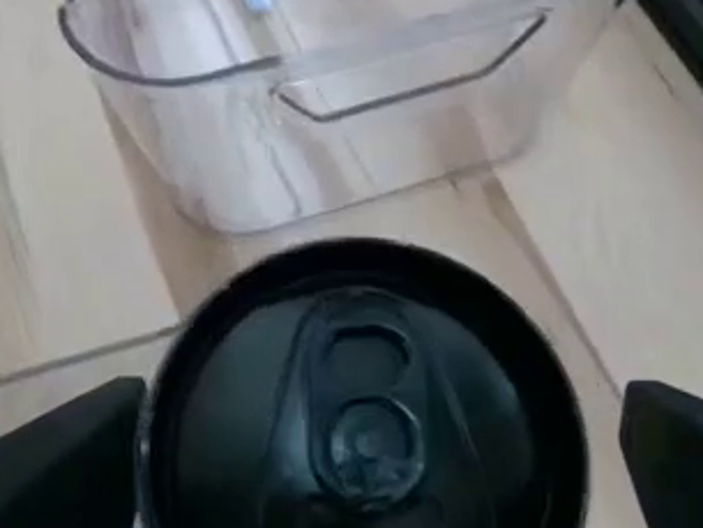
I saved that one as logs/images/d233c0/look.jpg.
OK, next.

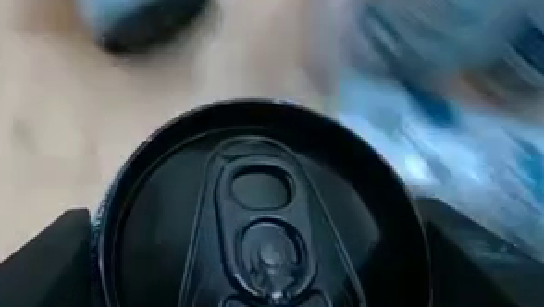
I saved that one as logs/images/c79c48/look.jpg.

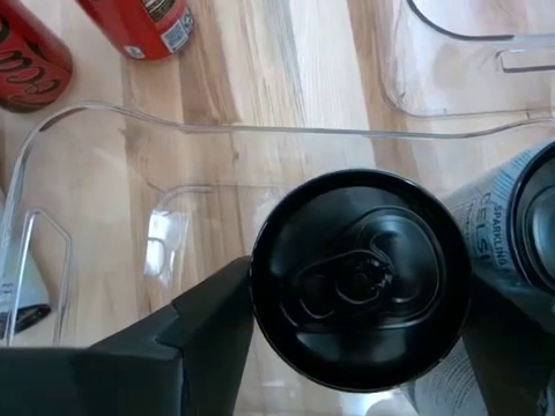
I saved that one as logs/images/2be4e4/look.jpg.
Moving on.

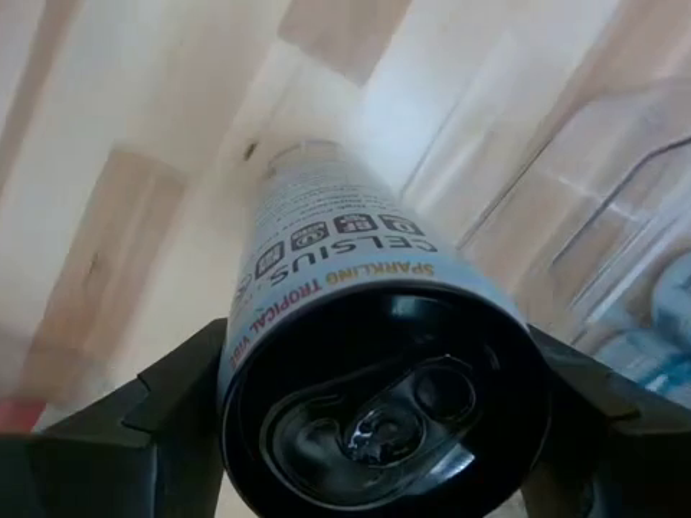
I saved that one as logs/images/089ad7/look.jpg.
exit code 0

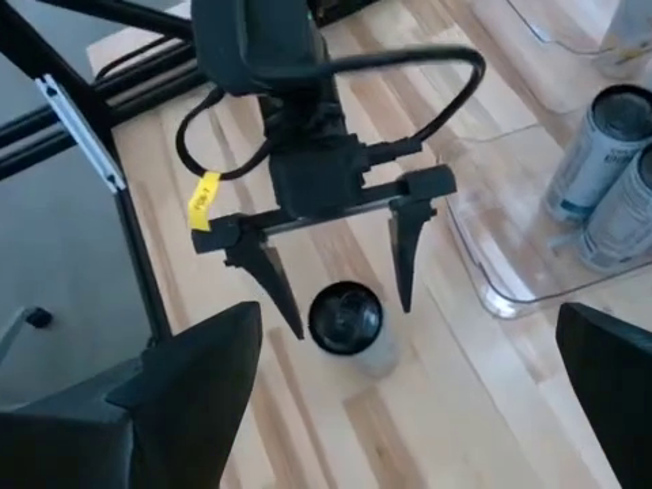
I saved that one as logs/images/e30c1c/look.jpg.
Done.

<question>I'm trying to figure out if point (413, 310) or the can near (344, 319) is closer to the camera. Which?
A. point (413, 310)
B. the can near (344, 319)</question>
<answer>B</answer>
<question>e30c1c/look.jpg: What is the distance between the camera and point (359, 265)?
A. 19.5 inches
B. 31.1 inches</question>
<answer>A</answer>
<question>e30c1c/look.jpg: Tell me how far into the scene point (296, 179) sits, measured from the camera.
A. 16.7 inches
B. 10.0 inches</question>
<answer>B</answer>
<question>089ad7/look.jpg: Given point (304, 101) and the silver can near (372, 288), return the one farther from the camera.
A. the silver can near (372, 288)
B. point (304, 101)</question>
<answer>B</answer>
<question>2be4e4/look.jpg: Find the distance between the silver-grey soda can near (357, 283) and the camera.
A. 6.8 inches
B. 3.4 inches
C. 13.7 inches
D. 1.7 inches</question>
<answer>B</answer>
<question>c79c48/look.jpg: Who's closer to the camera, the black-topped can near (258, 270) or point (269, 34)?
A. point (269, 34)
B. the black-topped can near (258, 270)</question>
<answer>B</answer>
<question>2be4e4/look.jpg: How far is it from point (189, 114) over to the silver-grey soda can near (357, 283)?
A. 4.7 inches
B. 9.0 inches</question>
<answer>B</answer>
